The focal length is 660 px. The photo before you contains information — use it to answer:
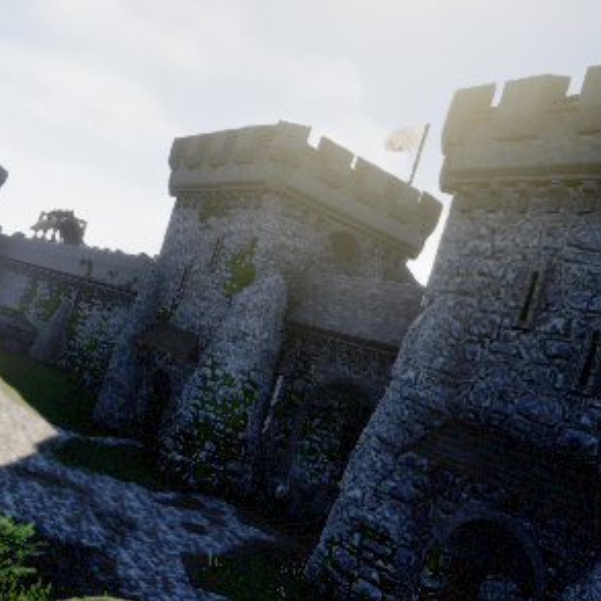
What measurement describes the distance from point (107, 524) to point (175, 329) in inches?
586

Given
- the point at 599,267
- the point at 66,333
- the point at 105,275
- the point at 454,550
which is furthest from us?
the point at 66,333

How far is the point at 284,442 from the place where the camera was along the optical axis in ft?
101

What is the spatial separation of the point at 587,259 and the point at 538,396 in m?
3.99

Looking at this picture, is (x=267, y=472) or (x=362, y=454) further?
(x=267, y=472)

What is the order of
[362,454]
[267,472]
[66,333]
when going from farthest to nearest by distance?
[66,333] > [267,472] > [362,454]

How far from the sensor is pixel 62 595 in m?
14.6

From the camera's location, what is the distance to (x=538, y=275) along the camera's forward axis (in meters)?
19.9

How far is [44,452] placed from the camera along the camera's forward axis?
25.3 m

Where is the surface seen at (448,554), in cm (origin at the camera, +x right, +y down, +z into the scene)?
(424, 755, 1981)

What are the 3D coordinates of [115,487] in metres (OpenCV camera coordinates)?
(-7.18, 7.23, 24.39)

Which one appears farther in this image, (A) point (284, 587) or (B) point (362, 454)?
(B) point (362, 454)

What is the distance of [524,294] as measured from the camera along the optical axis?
20029 mm

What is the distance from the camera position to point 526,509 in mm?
18264

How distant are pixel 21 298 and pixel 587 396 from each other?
195ft

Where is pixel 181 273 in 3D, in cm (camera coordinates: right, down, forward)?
(-665, -139, 3539)

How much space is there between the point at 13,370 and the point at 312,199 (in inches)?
966

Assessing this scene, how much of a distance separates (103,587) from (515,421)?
12.0 meters

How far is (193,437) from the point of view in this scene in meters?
29.2

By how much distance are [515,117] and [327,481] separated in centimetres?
1879

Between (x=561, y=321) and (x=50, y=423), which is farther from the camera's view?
(x=50, y=423)

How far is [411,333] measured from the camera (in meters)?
22.2

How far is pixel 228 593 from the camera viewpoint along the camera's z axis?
18035 mm
